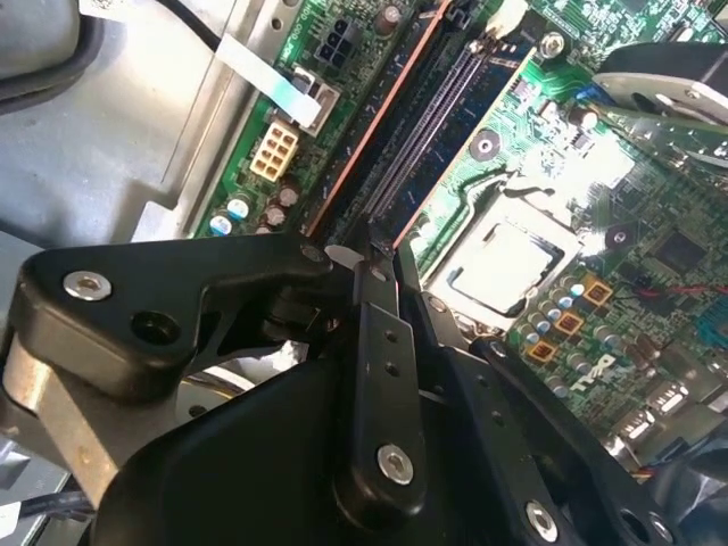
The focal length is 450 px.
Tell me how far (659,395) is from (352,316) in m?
0.21

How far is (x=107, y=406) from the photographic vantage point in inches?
2.57

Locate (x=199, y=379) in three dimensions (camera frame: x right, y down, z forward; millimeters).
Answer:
(-79, 52, 217)

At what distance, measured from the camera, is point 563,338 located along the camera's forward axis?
0.703 feet

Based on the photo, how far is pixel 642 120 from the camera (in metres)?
0.13

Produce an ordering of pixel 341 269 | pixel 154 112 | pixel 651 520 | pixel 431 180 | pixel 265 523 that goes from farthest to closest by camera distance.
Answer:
pixel 154 112 → pixel 431 180 → pixel 341 269 → pixel 651 520 → pixel 265 523

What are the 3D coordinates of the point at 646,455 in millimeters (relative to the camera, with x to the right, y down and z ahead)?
(147, 95, 230)

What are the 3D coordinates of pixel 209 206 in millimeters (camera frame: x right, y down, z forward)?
(-60, -26, 177)

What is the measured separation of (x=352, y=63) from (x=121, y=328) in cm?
12.2

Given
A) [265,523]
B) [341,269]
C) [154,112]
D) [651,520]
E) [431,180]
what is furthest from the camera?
[154,112]

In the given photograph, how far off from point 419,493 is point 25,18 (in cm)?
20.0

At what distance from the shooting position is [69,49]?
16.3 centimetres

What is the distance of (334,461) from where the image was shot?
6.7cm

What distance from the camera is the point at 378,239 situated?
0.14 metres

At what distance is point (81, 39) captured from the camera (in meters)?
0.15

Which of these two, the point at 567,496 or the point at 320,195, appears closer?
the point at 567,496

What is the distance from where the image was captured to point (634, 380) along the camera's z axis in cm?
23.3

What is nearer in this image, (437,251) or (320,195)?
(320,195)

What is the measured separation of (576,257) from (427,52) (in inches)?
4.23

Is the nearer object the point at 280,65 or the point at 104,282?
the point at 104,282

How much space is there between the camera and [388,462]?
0.06 metres

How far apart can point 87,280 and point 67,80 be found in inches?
5.08

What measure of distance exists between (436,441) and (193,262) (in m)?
0.06
